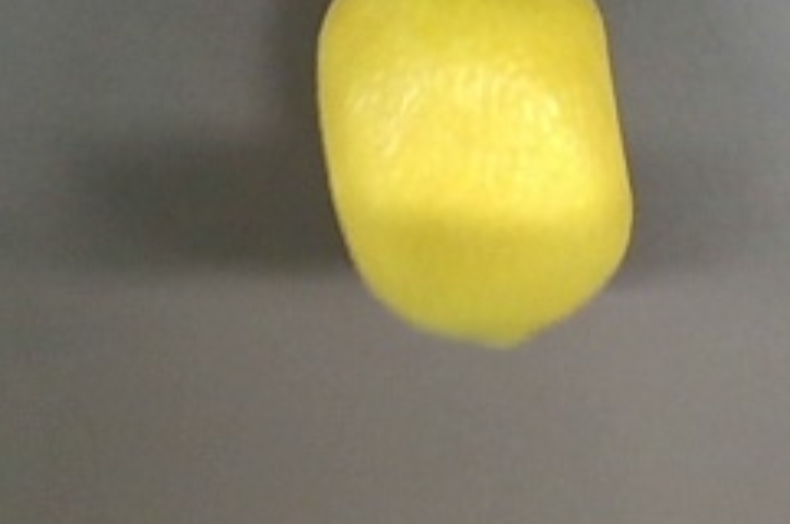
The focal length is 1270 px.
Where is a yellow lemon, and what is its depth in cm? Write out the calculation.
Pixel: (476, 126)
Edge pixels: (323, 142), (613, 92)
Apparent size = √((613 - 323)² + (142 - 92)²) = 294 px
Physical size ≈ 5.5 cm
Distance = focal length · physical size / apparent size = 1270 · 5.5 / 294 = 23.8 cm
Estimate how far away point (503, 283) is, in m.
0.236
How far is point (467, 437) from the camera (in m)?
0.306
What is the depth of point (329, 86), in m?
0.238
